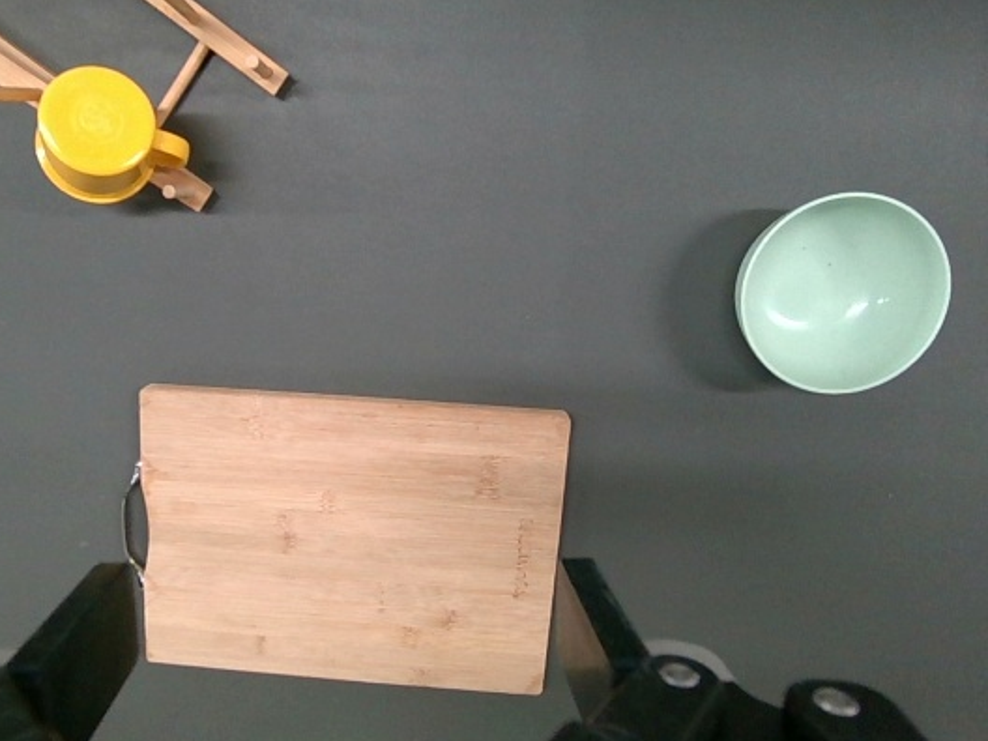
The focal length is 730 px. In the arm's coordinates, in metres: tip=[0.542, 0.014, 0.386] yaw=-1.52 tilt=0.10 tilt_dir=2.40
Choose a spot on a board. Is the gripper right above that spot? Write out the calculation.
Board: at (352, 532)
Where the gripper would land: (418, 333)
Gap right in the image ≈ -0.053 m
Gap up in the image ≈ -0.157 m
Image right, in the arm's axes = (cos(yaw), sin(yaw)) = (cos(-1.52), sin(-1.52)) = (0.051, -0.999)
Image up, in the arm's axes = (-sin(yaw), cos(yaw)) = (0.999, 0.051)
Move = gap right · image right + gap up · image up = -0.053 · (0.051, -0.999) + (-0.157) · (0.999, 0.051) = (-0.160, 0.045) m
Goal = tip + move = (0.542, 0.014) + (-0.160, 0.045) = (0.382, 0.059) m
Length of the move = √((-0.160)² + 0.045²) = 0.166 m
Lined up (within 0.02 m)? 0.166 ≥ 0.02, so no
